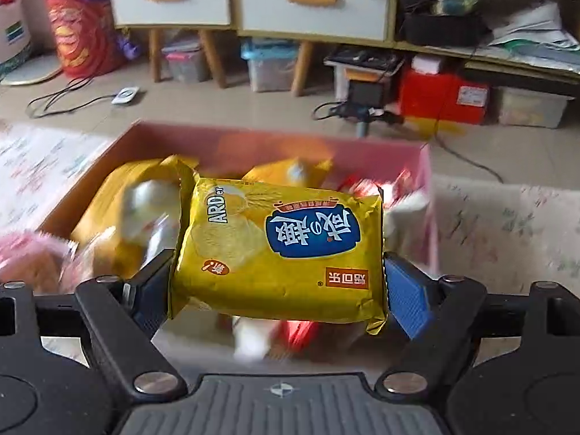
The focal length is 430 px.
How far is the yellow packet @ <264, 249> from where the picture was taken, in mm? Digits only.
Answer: 127
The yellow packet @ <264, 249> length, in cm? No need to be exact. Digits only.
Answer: 6
